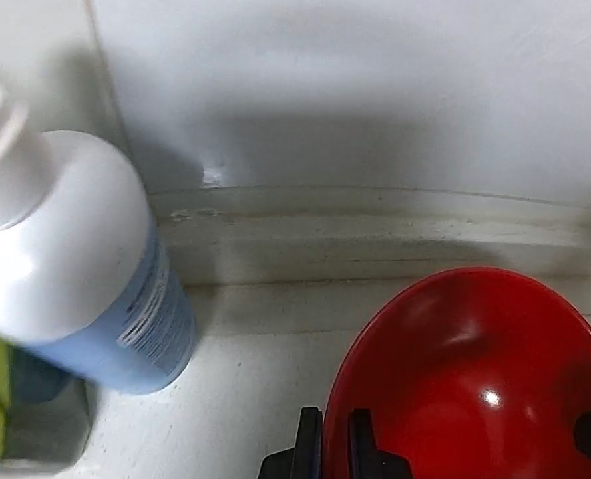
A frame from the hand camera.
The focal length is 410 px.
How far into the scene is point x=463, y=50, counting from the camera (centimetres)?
Relative to the camera, point x=463, y=50 sits at a depth of 11.3 cm.
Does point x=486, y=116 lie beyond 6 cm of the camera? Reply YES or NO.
YES
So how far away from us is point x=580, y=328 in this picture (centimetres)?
From the lens, point x=580, y=328 is about 12.4 cm away.
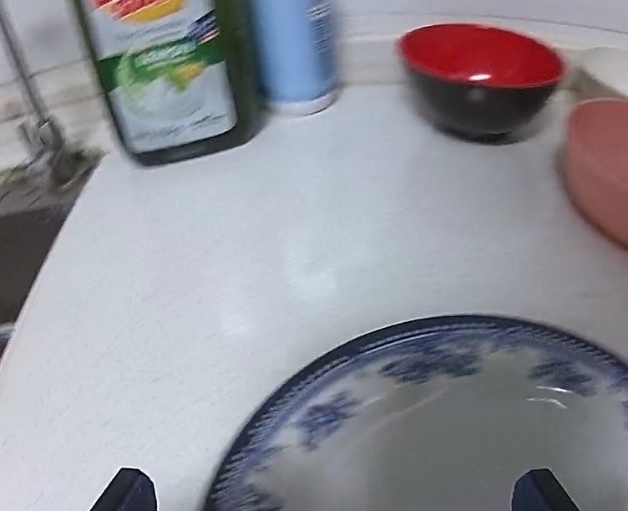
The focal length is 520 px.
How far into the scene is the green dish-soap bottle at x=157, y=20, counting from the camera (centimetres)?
Relative to the camera, the green dish-soap bottle at x=157, y=20 sits at a depth of 29.1 cm.
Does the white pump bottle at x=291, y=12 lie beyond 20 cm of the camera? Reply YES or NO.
YES
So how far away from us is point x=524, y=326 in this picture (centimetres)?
From the lens, point x=524, y=326 is about 21.4 cm away.
